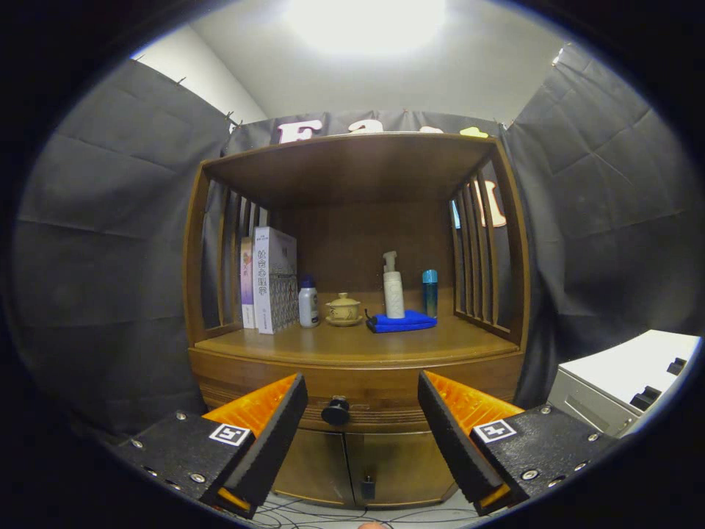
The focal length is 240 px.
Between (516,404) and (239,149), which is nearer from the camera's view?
(516,404)

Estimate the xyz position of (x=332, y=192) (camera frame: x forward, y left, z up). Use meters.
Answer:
(0.574, 0.051, 0.207)

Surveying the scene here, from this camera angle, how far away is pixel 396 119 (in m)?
1.314

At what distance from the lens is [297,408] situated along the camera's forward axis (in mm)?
117

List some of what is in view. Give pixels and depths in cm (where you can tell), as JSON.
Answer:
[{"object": "white box", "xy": [617, 382]}, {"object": "yellow lidded pot", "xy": [343, 309], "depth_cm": 52.4}, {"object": "wooden cabinet", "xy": [352, 367], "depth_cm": 29.0}, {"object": "small white bottle", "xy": [308, 303], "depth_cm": 52.1}, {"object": "blue bottle", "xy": [430, 292], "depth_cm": 53.7}, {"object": "countertop stand books", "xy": [268, 283], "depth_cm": 45.8}]

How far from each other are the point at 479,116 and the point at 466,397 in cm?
213.8

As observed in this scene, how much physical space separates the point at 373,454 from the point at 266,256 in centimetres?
46.3

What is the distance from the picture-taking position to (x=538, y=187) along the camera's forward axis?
90.0 centimetres

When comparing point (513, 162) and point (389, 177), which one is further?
point (513, 162)

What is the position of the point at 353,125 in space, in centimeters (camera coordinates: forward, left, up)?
(132.9, 0.1, 104.8)

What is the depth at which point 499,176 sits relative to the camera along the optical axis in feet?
1.008

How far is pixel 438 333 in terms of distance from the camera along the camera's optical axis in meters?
0.422

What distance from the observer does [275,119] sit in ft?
4.322

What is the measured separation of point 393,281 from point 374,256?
4.87 inches

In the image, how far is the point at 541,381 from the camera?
2.421 feet

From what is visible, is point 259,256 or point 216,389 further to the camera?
point 259,256

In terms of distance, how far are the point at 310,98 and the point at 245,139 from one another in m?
1.447

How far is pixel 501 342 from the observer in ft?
0.999
